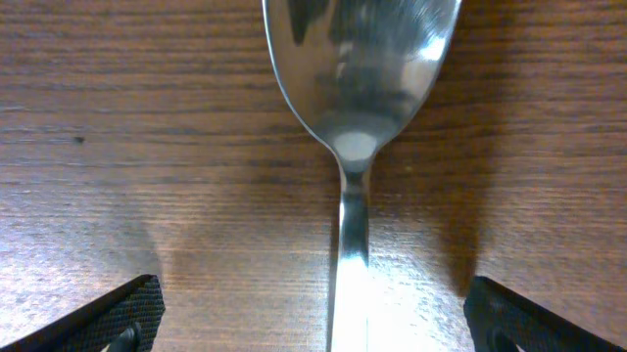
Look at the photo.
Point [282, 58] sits 72 millimetres from the camera.
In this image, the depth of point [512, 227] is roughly 92 millimetres.
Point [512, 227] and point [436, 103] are 44 millimetres apart.
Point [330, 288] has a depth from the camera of 99 millimetres.
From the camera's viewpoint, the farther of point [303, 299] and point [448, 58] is point [303, 299].
